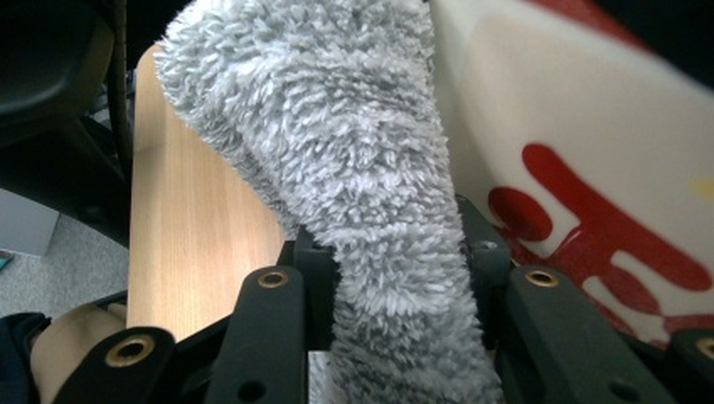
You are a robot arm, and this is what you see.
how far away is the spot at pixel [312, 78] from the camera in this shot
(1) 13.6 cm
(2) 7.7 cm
2
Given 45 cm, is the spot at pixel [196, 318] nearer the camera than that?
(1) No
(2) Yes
2
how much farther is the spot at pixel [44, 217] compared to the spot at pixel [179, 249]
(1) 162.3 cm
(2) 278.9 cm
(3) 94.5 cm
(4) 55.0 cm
3
